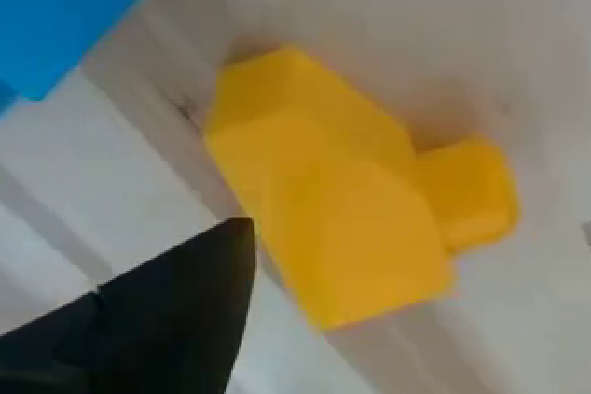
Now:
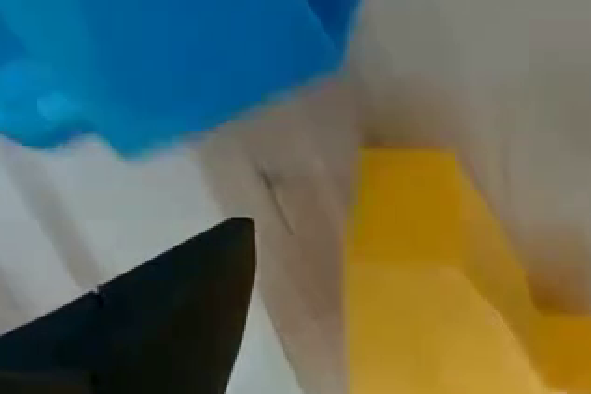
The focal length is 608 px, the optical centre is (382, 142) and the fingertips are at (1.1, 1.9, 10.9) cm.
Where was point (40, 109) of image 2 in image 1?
out of view
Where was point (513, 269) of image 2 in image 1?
[392, 129]
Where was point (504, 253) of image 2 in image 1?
[378, 117]
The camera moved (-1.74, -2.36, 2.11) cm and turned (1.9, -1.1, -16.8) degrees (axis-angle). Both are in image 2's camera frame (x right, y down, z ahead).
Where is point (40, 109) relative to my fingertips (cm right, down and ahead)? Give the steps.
In image 1: out of view, so can't triangulate
Depth ≈ 9.1 cm
Right of the camera = (x - centre x) * depth / focal length = (40 - 382) * 9.1 / 608 = -5.1 cm
Down from the camera = (y - centre y) * depth / focal length = (109 - 142) * 9.1 / 608 = -0.5 cm
From the fingertips = (right, down, depth) - fingertips = (-5.1, -0.5, 9.1) - (1.1, 1.9, 10.9) = (-6.2, -2.4, -1.8) cm
Between the fingers? no
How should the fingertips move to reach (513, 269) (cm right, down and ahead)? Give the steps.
In image 1: (392, 129)
Lens distortion: small
Without the rotation = (392, 129) rotated by (-1.9, 1.1, 16.8) degrees = (404, 154)
Disparity in y = 154 - 269 = -115 px
Pixels from centre = 154 - 142 = 12 px
Depth = (focal length * move down - pixels from centre * move ahead) / disparity = (608 * (-2.36) - 12 * 2.11) / (-115) = (-1434.88 - 25.32) / (-115) = -1460.2 / (-115) = 12.7 cm
Right of the camera = (x - centre x) * depth / focal length = (513 - 382) * 12.7 / 608 = 2.7 cm
Down from the camera = (y - centre y) * depth / focal length = (269 - 142) * 12.7 / 608 = 2.7 cm
From the fingertips = (right, down, depth) - fingertips = (2.7, 2.7, 12.7) - (1.1, 1.9, 10.9) = (1.6, 0.8, 1.8) cm
Between the fingers? maybe
